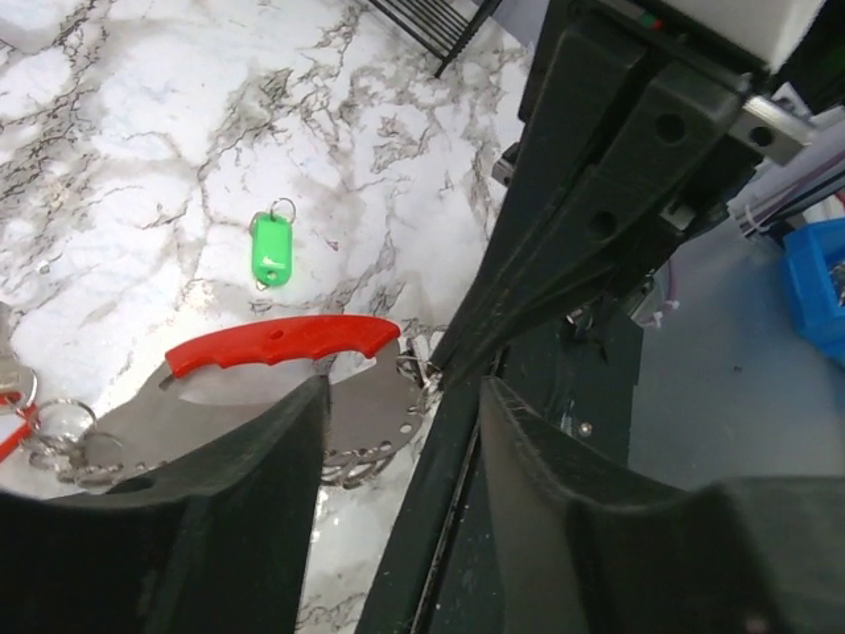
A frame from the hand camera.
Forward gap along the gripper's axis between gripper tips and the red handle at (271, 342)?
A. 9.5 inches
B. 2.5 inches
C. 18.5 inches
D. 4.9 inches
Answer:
B
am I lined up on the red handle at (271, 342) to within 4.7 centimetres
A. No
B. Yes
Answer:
A
